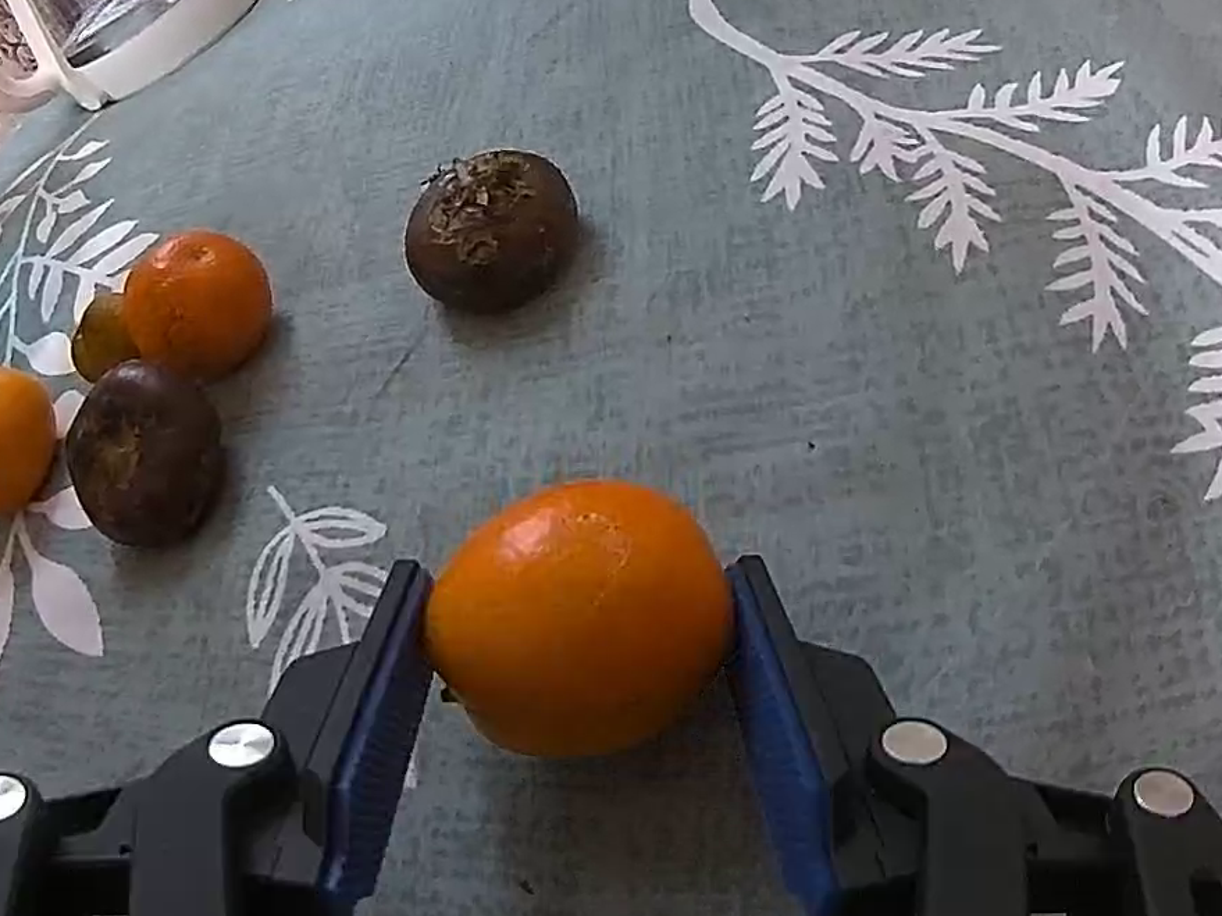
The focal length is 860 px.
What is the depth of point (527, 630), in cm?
10.1
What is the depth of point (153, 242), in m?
0.28
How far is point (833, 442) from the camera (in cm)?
14.1
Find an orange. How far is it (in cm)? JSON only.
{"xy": [583, 617], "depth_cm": 10.0}
